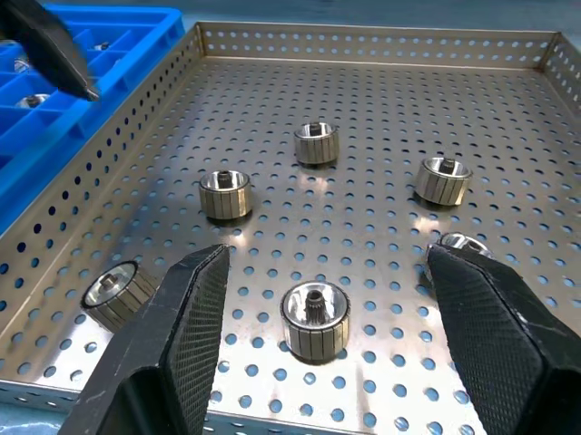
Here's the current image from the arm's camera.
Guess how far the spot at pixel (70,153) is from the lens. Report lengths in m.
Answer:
Roughly 0.254 m.
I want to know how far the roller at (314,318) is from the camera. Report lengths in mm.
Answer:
Roughly 181 mm.
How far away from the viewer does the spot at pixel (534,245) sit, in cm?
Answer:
Roughly 23.8 cm.
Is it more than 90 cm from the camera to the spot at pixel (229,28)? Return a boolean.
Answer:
False
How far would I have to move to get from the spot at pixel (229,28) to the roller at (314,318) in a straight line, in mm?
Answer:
Roughly 371 mm.
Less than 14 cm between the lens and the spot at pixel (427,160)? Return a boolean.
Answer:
False
